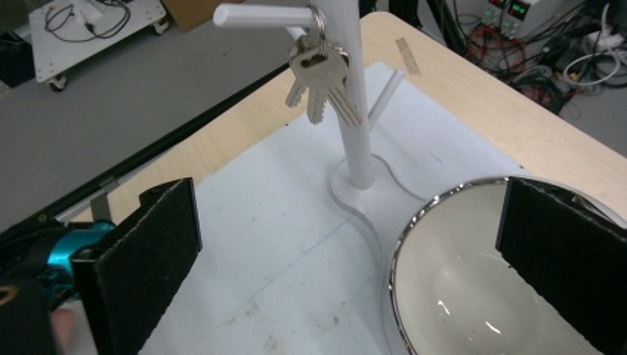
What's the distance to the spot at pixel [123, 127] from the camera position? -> around 129.4 centimeters
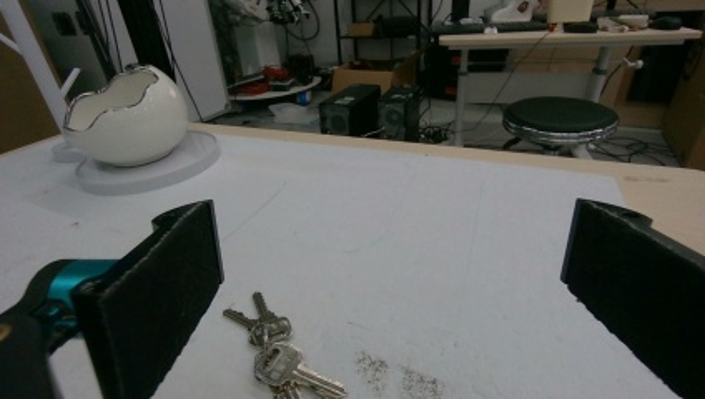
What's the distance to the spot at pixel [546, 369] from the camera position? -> around 19.6 centimeters
